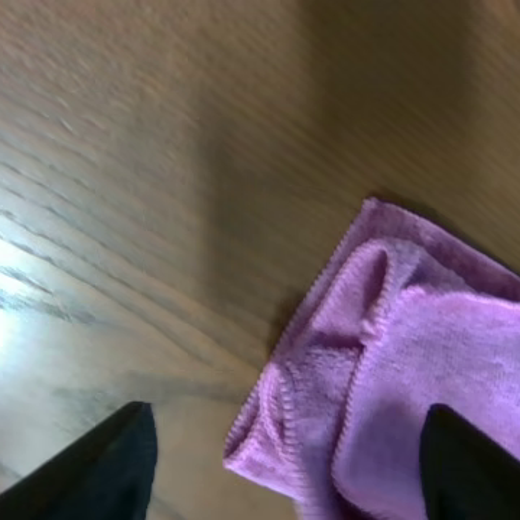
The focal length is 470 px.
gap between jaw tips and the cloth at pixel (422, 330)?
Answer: 10.1 cm
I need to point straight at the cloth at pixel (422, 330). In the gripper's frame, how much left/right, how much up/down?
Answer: right 5.4 cm, down 3.1 cm
